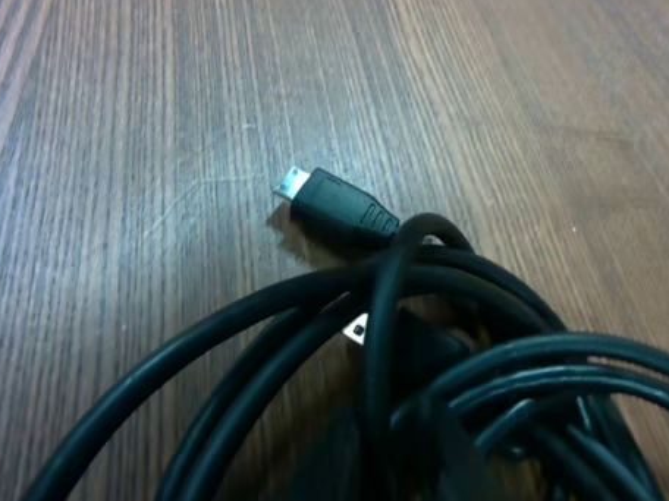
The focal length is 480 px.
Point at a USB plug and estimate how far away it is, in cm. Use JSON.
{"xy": [338, 211], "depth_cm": 12.5}
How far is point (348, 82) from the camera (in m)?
0.172
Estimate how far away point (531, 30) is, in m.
0.232
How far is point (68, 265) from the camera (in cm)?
11.0
